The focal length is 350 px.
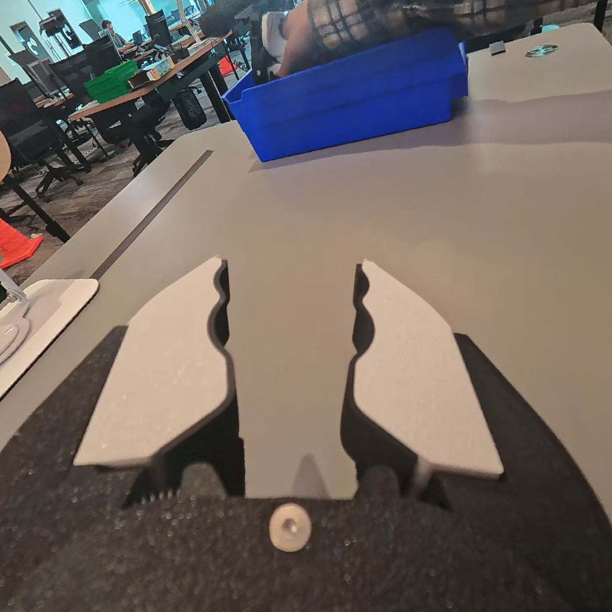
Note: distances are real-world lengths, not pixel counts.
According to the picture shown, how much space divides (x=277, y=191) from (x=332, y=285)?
0.674 ft

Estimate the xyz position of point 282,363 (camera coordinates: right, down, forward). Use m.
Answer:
(-0.017, 0.040, 0.252)

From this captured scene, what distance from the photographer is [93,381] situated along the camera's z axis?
75 mm

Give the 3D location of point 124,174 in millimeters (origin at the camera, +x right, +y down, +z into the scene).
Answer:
(-1850, -1353, 3404)

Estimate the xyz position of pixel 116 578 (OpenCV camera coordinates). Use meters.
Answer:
(-0.024, 0.034, 0.045)

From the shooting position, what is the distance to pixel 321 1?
34.5cm

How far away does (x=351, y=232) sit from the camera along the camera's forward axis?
1.079ft

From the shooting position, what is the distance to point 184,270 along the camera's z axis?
0.38 meters

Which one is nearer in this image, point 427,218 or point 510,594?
point 510,594

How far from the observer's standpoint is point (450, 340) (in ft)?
0.30

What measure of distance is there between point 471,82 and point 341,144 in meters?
0.20

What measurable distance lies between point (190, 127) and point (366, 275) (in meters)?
3.65

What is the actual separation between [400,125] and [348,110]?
6.7cm

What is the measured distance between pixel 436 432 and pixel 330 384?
0.531 feet

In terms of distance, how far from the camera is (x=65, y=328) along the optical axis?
0.38m

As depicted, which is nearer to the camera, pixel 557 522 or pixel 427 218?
pixel 557 522

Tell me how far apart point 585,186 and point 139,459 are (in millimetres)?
344

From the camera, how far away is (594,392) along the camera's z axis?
0.18 metres

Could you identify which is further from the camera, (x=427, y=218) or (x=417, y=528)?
(x=427, y=218)

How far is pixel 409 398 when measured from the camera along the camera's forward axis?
2.98 inches

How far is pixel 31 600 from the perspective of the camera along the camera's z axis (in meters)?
0.04
